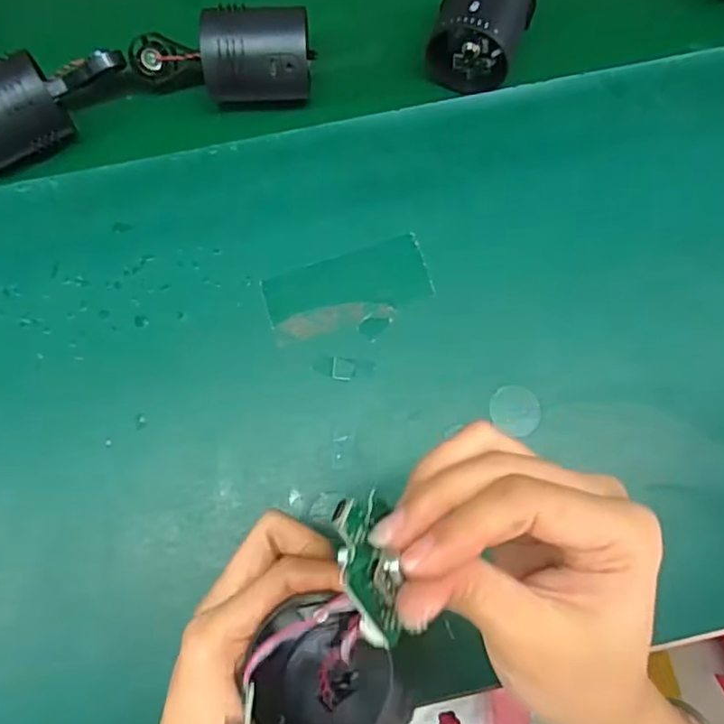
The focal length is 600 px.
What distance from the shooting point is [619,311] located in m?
0.376

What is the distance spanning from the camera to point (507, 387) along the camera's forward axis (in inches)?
14.08

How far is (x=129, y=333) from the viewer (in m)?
0.358

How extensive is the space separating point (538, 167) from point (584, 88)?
0.070 metres

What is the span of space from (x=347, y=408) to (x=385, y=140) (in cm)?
17.8

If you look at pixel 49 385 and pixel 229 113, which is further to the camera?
pixel 229 113

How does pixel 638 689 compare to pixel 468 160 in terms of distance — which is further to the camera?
pixel 468 160

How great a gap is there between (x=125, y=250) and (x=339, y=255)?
0.445 ft

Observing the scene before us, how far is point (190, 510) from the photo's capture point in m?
0.334

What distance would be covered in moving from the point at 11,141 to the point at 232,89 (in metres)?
0.139

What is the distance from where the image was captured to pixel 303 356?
357 mm

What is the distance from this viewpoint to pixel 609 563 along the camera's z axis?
0.608 feet

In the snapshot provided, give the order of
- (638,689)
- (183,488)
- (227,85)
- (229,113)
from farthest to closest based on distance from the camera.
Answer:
(229,113), (227,85), (183,488), (638,689)

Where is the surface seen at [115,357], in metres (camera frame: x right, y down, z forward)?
(-0.147, -0.003, 0.354)

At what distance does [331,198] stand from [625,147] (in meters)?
0.199

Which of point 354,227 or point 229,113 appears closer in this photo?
point 354,227

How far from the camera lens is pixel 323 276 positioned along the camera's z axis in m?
0.374

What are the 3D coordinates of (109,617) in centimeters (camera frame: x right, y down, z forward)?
(-13.4, 13.5, 31.9)

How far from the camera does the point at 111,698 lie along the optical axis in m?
0.313

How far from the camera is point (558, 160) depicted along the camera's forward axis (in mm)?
400

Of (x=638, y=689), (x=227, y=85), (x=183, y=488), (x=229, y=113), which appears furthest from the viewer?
(x=229, y=113)

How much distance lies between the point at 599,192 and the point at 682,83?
10.2 centimetres

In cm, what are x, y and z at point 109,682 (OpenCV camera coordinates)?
(-13.2, 16.7, 31.5)
